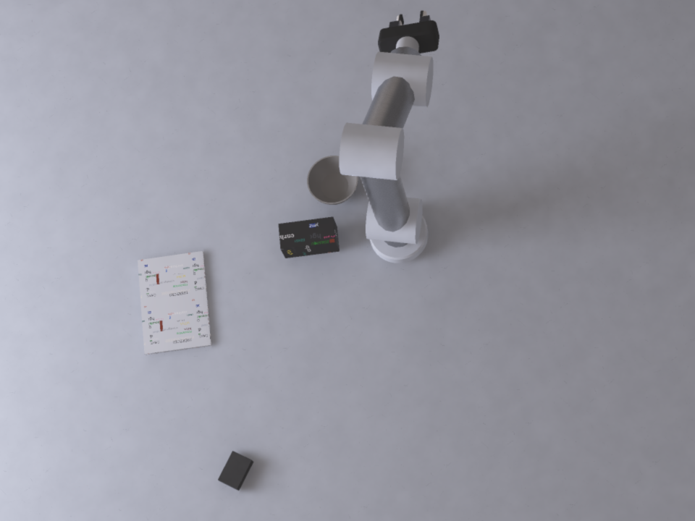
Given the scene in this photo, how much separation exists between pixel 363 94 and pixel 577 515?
3.624 ft

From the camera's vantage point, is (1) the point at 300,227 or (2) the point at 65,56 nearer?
(1) the point at 300,227

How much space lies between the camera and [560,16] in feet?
12.809

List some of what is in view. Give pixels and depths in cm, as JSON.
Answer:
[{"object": "bowl", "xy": [330, 181], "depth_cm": 384.7}]

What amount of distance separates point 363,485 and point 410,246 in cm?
54.9

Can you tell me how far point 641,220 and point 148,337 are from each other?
115.5 centimetres

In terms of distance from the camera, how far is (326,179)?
3849 millimetres

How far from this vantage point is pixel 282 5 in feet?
13.120

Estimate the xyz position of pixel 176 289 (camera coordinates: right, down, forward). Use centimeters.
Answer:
(-39.5, 6.6, 380.9)

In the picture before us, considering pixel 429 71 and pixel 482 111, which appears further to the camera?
pixel 482 111

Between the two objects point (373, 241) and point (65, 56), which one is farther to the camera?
point (65, 56)

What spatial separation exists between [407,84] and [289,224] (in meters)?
0.579

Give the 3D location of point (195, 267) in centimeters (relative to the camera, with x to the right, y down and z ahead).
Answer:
(-35.2, 1.6, 381.9)

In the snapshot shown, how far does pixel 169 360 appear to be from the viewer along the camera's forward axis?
3.770 m

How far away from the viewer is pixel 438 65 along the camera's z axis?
12.810 feet

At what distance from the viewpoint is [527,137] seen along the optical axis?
3.826 m

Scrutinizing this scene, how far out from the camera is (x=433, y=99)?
3881mm

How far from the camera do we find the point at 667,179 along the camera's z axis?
3.755 metres
